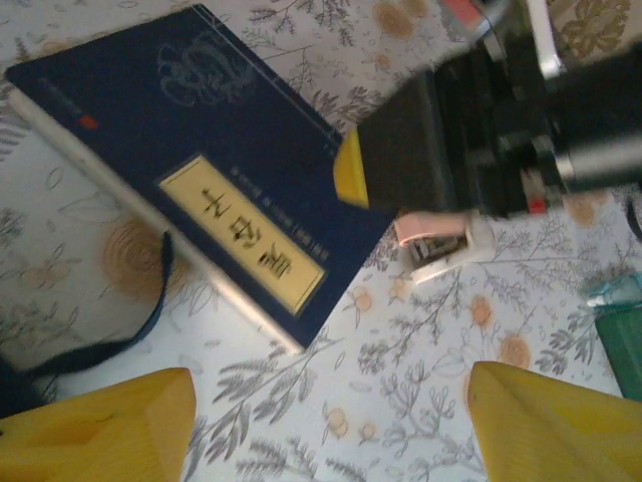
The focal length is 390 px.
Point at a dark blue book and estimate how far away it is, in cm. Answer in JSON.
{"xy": [171, 114], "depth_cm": 20.4}
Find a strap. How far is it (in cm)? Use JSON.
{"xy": [81, 358], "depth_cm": 16.8}
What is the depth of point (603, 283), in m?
0.328
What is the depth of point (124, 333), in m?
0.178
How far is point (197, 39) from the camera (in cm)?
23.2
